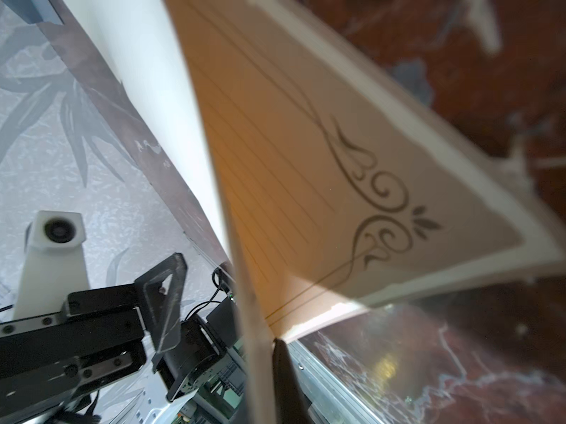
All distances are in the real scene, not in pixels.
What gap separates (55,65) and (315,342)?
2.086ft

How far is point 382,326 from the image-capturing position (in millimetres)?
100

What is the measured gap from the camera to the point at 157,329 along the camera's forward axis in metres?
0.192

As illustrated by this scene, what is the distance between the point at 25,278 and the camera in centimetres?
17.5

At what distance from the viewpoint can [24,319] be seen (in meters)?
0.158

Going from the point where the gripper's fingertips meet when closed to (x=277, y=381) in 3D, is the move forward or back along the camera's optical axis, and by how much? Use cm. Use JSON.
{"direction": "back", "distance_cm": 2.4}

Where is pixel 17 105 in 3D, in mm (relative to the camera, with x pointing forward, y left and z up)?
(416, 493, 185)

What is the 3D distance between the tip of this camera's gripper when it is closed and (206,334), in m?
0.335

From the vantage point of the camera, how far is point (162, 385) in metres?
0.328

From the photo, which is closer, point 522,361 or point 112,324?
point 522,361

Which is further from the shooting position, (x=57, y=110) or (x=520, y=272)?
(x=57, y=110)

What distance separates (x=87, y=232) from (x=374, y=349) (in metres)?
0.629

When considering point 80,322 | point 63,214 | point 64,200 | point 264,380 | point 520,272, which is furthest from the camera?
point 64,200

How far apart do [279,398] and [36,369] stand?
0.571 feet

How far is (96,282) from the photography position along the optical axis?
54.3cm

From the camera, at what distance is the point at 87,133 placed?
0.484 m

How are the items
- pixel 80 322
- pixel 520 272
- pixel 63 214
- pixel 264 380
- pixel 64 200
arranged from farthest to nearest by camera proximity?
pixel 64 200
pixel 63 214
pixel 80 322
pixel 264 380
pixel 520 272

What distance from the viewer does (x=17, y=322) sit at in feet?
0.507

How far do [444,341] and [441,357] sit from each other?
0.41 inches

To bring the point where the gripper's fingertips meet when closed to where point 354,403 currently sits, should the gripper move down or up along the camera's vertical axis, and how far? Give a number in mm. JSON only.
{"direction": "down", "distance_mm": 121}

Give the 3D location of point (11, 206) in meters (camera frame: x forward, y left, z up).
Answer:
(0.434, 0.528, 0.009)

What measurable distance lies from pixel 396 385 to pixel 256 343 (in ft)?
0.292

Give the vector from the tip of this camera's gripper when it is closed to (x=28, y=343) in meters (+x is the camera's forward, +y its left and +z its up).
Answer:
(0.057, 0.168, -0.032)

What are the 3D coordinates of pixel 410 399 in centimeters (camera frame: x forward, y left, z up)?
(12.3, -6.4, -8.8)

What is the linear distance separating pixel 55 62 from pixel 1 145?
176mm

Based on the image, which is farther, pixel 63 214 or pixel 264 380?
pixel 63 214

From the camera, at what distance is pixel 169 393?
12.46 inches
